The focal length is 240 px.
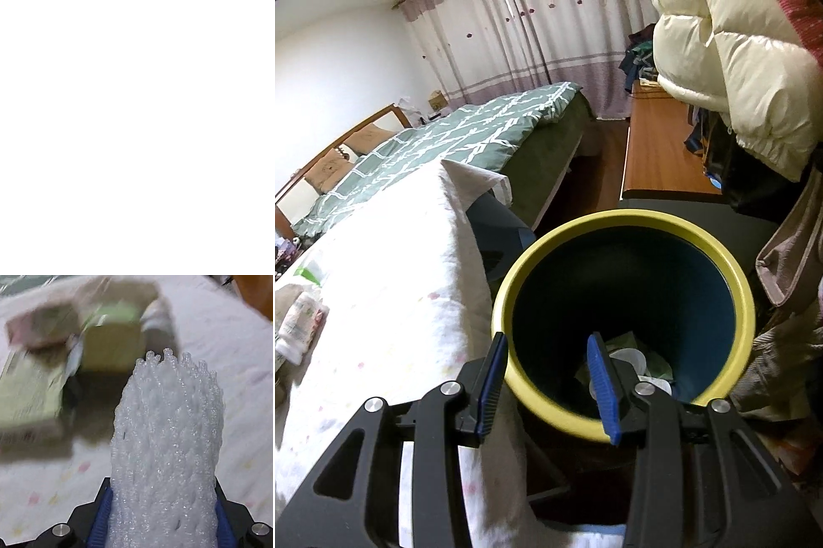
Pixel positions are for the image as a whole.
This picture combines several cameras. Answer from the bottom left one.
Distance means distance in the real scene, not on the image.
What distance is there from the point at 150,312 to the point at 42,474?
0.671 feet

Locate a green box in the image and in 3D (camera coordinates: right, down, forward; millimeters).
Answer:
[27, 401], at (-95, -10, 192)

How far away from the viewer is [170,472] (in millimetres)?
87

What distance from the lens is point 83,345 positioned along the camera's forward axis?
0.601 feet

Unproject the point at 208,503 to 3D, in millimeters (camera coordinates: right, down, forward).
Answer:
(27, 34, 82)

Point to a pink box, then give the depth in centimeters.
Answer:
(38,329), 21.3 centimeters

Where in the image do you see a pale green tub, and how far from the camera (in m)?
(112, 346), 0.182 m

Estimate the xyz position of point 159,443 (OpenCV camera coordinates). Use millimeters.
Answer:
(9, 13, 94)

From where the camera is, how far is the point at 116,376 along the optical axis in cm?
19.5

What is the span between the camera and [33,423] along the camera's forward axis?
18.4 cm

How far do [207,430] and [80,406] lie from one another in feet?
0.504

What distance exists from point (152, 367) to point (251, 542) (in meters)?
0.088

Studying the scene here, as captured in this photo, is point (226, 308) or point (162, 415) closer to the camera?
point (162, 415)

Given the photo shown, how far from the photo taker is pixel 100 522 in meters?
0.082

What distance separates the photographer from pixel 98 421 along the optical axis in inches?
8.47

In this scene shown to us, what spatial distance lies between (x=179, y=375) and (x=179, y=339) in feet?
0.674

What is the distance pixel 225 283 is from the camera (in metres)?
1.347

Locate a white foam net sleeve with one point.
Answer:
(169,482)

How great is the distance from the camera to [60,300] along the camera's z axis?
0.689 feet

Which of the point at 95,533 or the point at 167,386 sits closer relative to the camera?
the point at 95,533

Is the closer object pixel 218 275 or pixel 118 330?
pixel 118 330
